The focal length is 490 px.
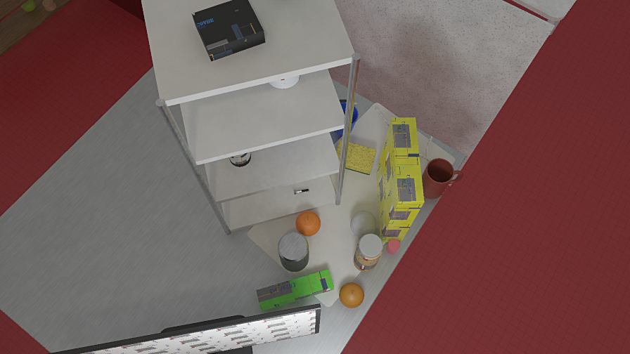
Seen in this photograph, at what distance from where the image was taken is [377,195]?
1330 mm

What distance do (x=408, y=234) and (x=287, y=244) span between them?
0.336 m

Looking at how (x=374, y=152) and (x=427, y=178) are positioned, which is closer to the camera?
(x=427, y=178)

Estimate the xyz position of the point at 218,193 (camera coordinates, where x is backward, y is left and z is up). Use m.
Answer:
(-1.102, 0.217, -0.037)

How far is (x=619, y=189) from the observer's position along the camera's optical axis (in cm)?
201.9

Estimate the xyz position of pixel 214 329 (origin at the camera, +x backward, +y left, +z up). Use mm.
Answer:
(-768, 158, -238)

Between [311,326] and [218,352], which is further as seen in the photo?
[218,352]

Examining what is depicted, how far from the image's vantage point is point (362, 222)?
1.236m

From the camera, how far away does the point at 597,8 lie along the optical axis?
2.414m

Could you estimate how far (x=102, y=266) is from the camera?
1255 mm

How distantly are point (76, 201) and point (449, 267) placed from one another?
1.319 metres

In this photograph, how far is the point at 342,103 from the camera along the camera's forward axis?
4.488 ft

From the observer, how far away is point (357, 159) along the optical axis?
1348 mm

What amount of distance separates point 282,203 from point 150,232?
354 millimetres

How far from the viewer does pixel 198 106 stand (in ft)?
3.134

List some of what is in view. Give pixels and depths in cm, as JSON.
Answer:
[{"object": "mug", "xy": [438, 174], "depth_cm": 133.7}, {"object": "box", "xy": [228, 28], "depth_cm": 73.8}, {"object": "sponge", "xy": [358, 157], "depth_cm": 135.0}]

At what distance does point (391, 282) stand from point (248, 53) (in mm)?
1314

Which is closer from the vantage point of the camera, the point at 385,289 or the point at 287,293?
the point at 287,293
